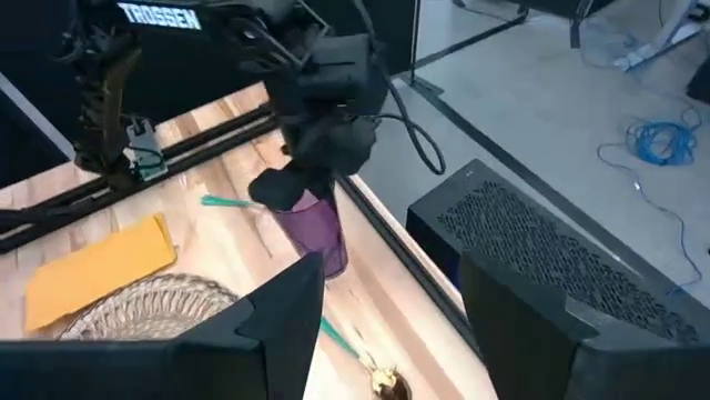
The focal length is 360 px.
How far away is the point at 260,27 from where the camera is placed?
0.32 metres

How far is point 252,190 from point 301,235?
0.284 ft

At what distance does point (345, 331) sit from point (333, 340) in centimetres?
2.2

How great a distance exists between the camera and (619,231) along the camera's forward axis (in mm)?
1420

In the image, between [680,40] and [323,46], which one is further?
[680,40]

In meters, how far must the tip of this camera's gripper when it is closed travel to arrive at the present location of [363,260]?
0.52

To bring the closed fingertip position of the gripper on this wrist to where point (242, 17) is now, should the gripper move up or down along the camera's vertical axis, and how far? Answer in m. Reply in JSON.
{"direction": "up", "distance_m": 0.184}

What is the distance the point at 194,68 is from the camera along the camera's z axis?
140.1cm

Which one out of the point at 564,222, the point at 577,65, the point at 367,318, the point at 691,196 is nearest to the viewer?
the point at 367,318

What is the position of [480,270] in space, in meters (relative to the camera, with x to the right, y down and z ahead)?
(0.031, 0.017, 0.090)

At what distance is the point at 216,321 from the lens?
0.06 m

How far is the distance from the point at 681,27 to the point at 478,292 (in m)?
2.93

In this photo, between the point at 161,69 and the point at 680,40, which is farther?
the point at 680,40

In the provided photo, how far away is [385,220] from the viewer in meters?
0.65

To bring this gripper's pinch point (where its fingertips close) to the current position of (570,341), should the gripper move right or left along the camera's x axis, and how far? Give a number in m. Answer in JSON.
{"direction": "right", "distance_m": 0.025}

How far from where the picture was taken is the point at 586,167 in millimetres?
1626

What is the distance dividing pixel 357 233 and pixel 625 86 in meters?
2.06

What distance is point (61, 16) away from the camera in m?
1.11

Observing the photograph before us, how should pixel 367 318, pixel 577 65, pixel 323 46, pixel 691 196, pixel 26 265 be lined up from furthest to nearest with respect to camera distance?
pixel 577 65 → pixel 691 196 → pixel 26 265 → pixel 367 318 → pixel 323 46

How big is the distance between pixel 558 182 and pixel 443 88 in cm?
81.6

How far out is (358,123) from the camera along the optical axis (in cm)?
39.9

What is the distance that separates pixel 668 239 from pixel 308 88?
164.7 cm

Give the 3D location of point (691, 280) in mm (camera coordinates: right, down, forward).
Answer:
(1211, 281, 1283)

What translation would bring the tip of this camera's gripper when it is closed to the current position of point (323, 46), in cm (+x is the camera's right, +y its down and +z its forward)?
(-4.2, -17.1, 24.2)

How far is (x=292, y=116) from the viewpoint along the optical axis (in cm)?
39.1

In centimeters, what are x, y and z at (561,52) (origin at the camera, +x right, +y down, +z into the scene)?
(124.6, -90.1, 215.1)

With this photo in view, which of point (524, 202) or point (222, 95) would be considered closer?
point (524, 202)
